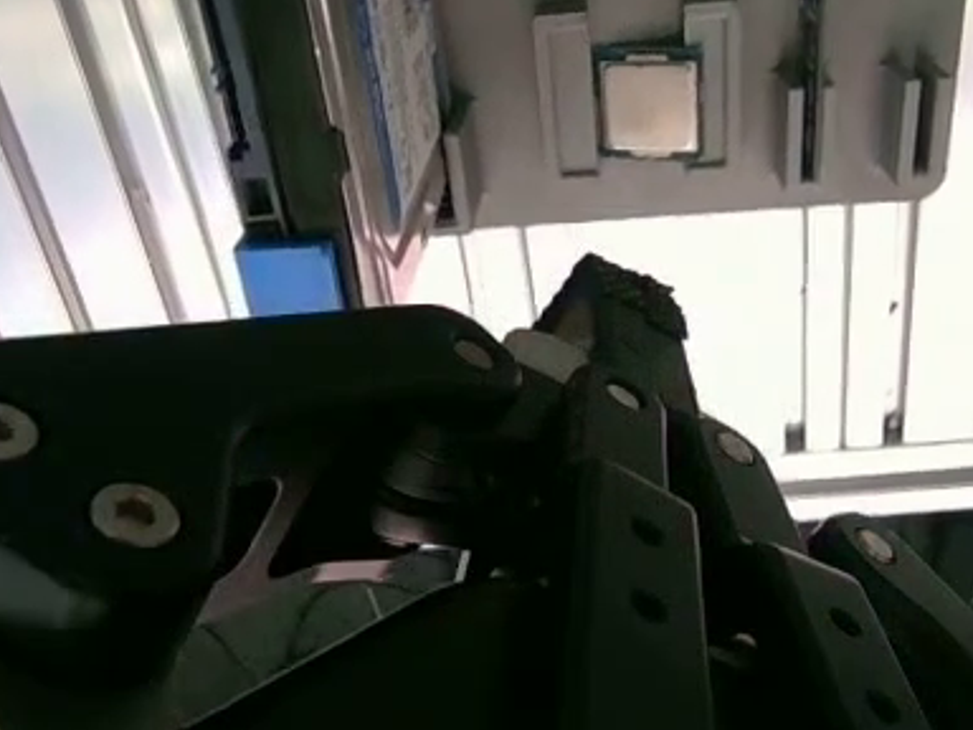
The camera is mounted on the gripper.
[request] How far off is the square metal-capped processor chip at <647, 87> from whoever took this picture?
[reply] Its depth is about 12.9 in.
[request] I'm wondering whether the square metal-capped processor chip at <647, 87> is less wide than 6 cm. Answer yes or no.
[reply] Yes.
